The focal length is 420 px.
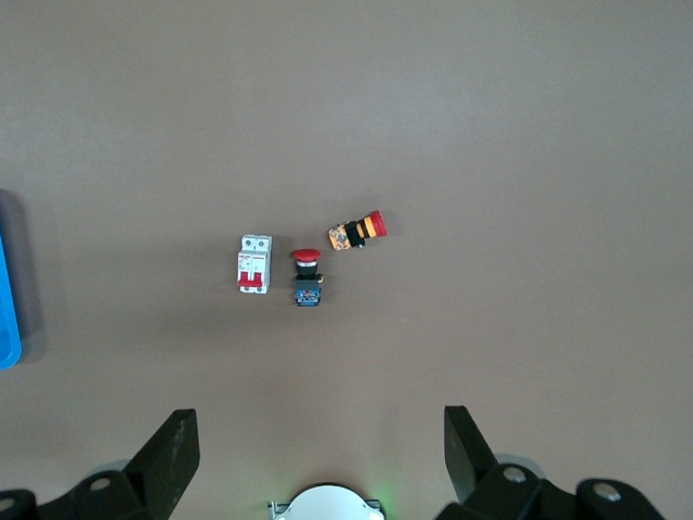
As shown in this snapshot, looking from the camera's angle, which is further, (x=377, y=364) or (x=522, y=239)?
(x=377, y=364)

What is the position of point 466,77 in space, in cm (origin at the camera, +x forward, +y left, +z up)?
(55.9, -15.7, 24.7)

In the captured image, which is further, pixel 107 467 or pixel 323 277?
pixel 107 467

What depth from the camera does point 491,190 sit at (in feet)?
1.946

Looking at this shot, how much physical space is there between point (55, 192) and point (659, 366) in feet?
3.111

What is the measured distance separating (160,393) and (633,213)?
2.507 feet

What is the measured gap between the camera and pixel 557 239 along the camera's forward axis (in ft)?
2.005

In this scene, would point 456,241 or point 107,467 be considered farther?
point 107,467

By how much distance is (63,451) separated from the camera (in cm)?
67.5

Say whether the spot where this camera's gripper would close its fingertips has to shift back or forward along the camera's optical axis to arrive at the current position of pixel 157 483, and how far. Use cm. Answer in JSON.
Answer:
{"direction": "back", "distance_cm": 4.6}

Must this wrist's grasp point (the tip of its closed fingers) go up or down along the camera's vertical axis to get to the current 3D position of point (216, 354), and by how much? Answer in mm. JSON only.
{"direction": "down", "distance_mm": 83}

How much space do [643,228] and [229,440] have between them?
0.716m

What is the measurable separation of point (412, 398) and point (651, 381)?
1.268 ft

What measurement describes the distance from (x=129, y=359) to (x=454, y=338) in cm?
50.0

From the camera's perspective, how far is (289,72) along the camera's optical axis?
554 millimetres

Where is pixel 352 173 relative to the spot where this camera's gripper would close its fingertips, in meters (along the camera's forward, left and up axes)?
(0.421, -0.015, 0.182)

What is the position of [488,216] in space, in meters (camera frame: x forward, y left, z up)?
(0.601, -0.201, 0.066)

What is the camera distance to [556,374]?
0.660m

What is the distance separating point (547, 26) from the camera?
546mm

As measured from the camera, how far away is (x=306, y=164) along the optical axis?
0.581 meters

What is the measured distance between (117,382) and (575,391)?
72.6 cm

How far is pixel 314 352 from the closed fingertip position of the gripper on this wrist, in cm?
48.8

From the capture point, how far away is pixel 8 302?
0.585 metres

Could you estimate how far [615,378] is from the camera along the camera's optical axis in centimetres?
66.4

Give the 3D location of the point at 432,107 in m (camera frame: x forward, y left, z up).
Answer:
(0.568, -0.113, 0.209)
